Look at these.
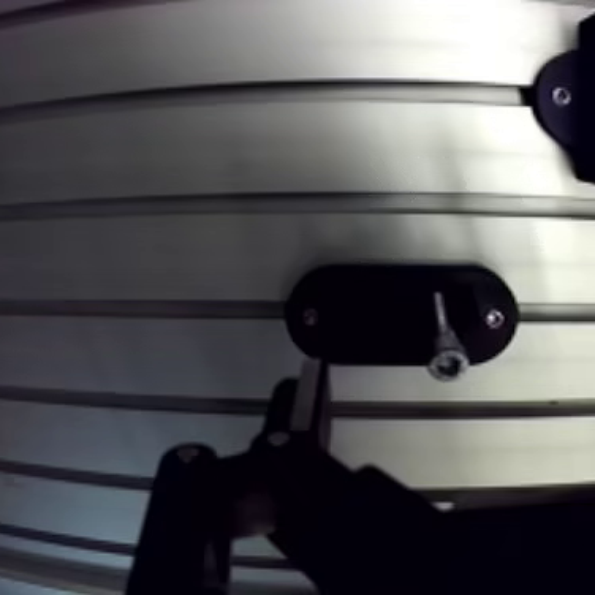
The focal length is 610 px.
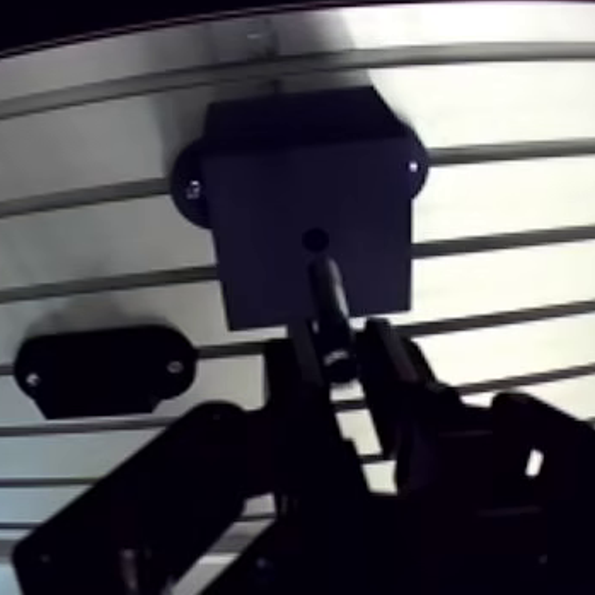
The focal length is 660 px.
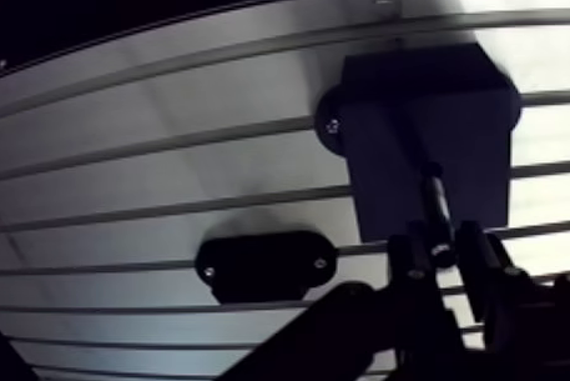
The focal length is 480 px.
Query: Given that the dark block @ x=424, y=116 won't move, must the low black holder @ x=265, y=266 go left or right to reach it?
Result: right
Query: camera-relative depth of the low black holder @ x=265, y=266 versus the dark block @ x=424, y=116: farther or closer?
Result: farther
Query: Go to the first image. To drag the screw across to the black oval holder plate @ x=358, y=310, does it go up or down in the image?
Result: down
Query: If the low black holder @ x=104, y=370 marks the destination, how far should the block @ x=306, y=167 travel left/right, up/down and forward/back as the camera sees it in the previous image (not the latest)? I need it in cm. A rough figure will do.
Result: left 9 centimetres, down 9 centimetres, forward 12 centimetres
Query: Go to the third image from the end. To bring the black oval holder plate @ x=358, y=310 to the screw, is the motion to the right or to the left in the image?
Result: right
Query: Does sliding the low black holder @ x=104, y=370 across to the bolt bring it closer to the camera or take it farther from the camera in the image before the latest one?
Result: closer
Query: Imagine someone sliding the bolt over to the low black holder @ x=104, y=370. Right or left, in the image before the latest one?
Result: left
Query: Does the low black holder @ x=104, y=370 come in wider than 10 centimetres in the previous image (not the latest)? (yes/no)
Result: no
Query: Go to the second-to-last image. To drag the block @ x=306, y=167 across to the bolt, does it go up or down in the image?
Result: down
